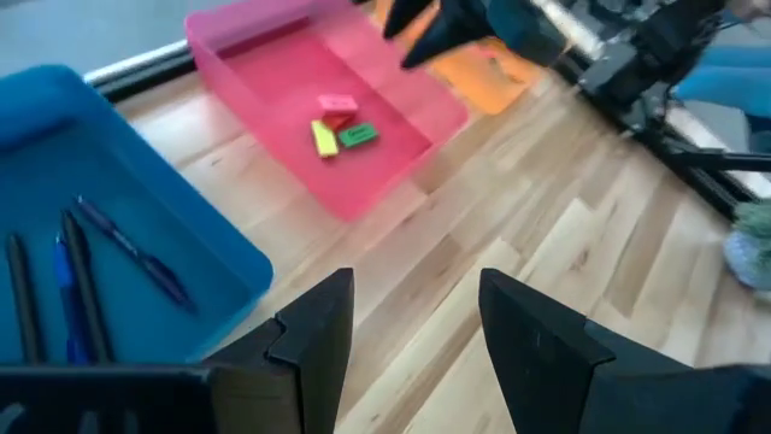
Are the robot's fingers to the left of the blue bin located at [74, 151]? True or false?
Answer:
False
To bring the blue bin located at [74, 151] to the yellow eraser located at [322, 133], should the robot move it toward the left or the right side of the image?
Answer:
right
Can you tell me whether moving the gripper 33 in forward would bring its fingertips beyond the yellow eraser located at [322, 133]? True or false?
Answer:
True
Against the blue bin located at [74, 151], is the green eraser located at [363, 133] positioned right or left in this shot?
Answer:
right
